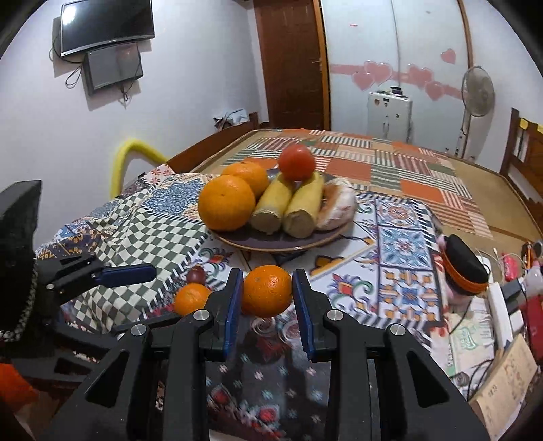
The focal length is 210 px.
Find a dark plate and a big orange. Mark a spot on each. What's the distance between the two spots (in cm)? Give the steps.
Dark plate: pixel (246, 237), depth: about 23.3 cm
Big orange: pixel (266, 287), depth: about 11.5 cm
Difference in the image plane: about 3.0 cm
Depth difference = 23.3 - 11.5 = 11.8 cm
Straight-line distance = sqrt(difference in the image plane^2 + depth difference^2) = sqrt(3.0^2 + 11.8^2) = 12.2 cm
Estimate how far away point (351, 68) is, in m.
1.44
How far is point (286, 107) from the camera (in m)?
2.50
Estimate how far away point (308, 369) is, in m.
0.13
